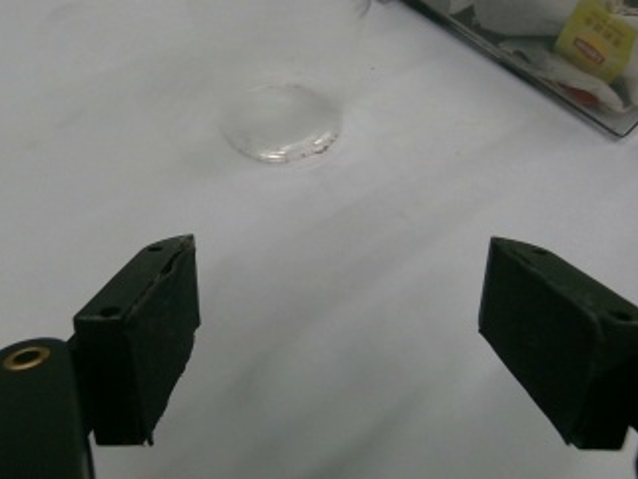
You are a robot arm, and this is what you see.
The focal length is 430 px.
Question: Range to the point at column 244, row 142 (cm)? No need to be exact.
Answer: I'd estimate 16 cm.

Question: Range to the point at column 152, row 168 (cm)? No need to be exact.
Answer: I'd estimate 16 cm.

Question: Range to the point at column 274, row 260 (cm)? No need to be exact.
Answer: I'd estimate 14 cm.

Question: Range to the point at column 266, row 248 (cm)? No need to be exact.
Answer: I'd estimate 15 cm.

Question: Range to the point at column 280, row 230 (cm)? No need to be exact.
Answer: I'd estimate 15 cm.

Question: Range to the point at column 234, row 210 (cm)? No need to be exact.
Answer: I'd estimate 15 cm.

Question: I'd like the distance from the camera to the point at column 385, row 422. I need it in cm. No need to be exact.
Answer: Its depth is about 12 cm.

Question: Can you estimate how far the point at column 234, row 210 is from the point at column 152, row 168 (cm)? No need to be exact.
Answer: About 4 cm apart.

